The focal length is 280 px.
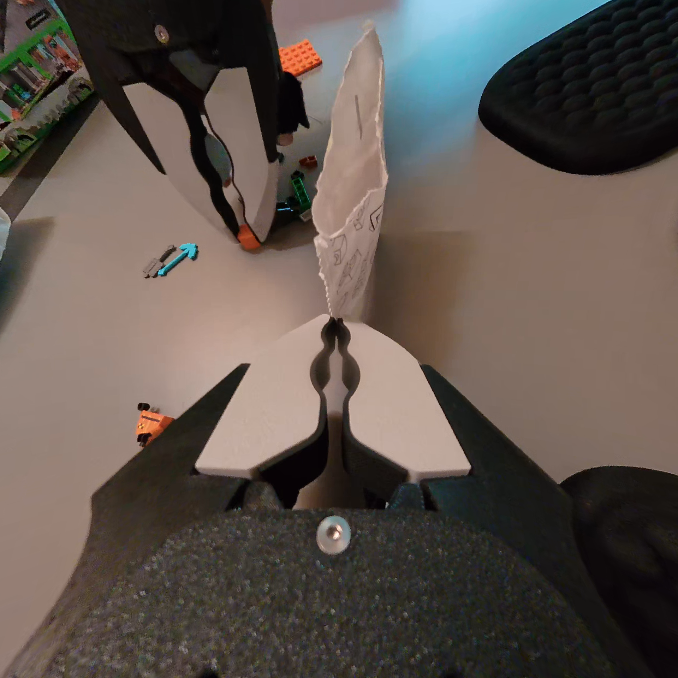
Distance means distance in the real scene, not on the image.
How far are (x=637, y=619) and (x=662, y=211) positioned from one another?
0.654 ft

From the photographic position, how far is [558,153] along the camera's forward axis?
0.182 metres

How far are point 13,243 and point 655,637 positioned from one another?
0.482 metres

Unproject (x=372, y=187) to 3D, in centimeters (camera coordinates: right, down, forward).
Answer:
(1.3, -5.7, 10.8)

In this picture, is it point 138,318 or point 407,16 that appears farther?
point 407,16

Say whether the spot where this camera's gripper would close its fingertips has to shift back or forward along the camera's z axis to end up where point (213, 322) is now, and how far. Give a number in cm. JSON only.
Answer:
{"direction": "forward", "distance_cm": 4.8}

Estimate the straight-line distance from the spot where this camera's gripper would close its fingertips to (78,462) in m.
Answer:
0.176

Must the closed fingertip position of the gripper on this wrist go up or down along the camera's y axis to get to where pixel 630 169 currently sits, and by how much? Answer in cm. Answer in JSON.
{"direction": "up", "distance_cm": 9.6}

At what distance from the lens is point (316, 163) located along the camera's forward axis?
233 mm

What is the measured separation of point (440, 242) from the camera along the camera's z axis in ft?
0.601

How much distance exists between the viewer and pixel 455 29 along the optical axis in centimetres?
27.4

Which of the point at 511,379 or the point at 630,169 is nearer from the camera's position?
the point at 511,379

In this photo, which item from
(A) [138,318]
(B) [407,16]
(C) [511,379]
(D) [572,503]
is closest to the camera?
(D) [572,503]

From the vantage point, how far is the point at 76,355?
201 mm

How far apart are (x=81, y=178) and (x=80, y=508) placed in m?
0.318

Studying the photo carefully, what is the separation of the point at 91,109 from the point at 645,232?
565 mm

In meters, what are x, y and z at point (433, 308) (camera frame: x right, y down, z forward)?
(0.055, -0.018, 0.166)

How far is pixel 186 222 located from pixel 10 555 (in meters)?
0.235

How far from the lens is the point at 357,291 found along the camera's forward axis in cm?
12.8

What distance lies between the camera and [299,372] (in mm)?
91

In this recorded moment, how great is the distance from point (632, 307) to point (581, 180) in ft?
0.303

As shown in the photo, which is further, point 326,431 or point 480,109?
point 480,109

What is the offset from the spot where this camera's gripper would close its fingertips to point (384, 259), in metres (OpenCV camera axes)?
(0.030, -0.043, 0.042)

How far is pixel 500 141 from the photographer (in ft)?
0.680

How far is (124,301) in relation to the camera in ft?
0.702

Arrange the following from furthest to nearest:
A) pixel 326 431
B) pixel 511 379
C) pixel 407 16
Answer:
pixel 407 16 → pixel 511 379 → pixel 326 431

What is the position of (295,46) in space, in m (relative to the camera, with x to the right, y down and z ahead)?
(-0.046, -0.309, 0.300)
